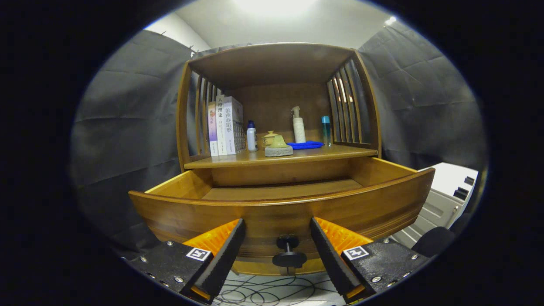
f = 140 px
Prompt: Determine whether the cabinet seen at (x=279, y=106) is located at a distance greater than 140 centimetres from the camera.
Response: No

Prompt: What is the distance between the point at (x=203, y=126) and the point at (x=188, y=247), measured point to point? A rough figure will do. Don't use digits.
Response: Forty-eight centimetres

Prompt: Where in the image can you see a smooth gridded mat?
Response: Not in view

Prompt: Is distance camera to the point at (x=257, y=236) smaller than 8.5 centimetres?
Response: No

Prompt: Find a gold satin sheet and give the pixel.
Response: No gold satin sheet visible

